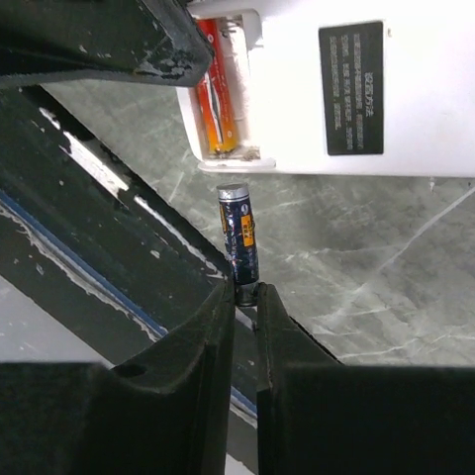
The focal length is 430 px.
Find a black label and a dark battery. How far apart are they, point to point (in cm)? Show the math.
Black label: pixel (350, 42), depth ≈ 11.5 cm
Dark battery: pixel (234, 195), depth ≈ 13.2 cm
Offset in the image plane ≈ 5.1 cm
Depth offset = 13.2 - 11.5 = 1.7 cm
Straight-line distance = √(offset in the image plane² + depth offset²) = √(5.1² + 1.7²) = 5.4 cm
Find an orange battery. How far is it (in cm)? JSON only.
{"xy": [214, 93], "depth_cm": 13.9}
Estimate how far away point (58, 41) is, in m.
0.092
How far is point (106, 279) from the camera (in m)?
0.228
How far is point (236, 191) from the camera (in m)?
0.131
